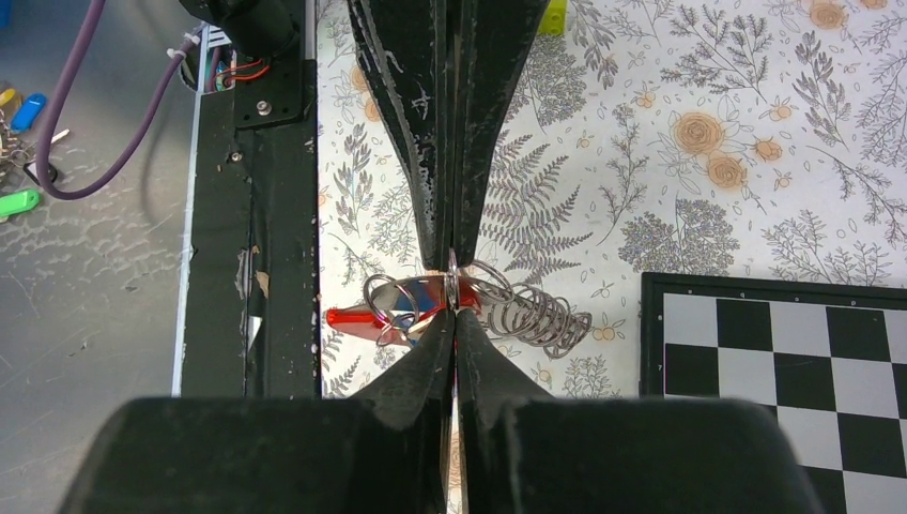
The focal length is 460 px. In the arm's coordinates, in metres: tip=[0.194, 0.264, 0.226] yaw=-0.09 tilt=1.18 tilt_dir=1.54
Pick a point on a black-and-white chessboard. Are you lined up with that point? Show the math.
Black-and-white chessboard: pixel (785, 345)
Spot straight below the gripper: (499, 369)
Gap right in the image: about 0.198 m
Gap up in the image: about 0.012 m
Image right, in the arm's axes = (cos(yaw), sin(yaw)) = (cos(-0.09), sin(-0.09)) = (0.996, -0.090)
Image up, in the arm's axes = (-sin(yaw), cos(yaw)) = (0.090, 0.996)
Move = gap right * image right + gap up * image up = 0.198 * (0.996, -0.090) + 0.012 * (0.090, 0.996) = (0.198, -0.006) m
Goal = tip + move = (0.194, 0.264) + (0.198, -0.006) = (0.392, 0.258) m
Length of the move = sqrt(0.198^2 + (-0.006)^2) = 0.198 m
Lined up (within 0.02 m)? 0.198 >= 0.02, so no
